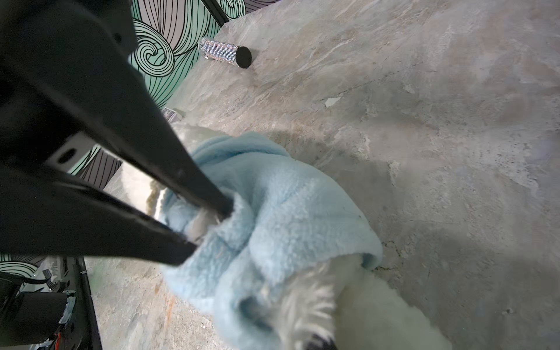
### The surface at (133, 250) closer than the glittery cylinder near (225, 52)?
yes

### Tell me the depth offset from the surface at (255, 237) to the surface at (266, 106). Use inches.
The surface at (266, 106) sits deeper in the scene than the surface at (255, 237), by 10.0 inches.

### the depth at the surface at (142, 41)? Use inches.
The depth of the surface at (142, 41) is 22.1 inches.

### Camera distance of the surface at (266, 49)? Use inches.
Looking through the camera, the surface at (266, 49) is about 16.2 inches away.

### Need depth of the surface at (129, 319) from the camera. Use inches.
The estimated depth of the surface at (129, 319) from the camera is 10.2 inches.

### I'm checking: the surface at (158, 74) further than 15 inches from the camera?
yes

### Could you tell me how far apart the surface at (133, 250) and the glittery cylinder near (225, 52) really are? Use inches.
The surface at (133, 250) and the glittery cylinder near (225, 52) sit about 18.2 inches from each other.

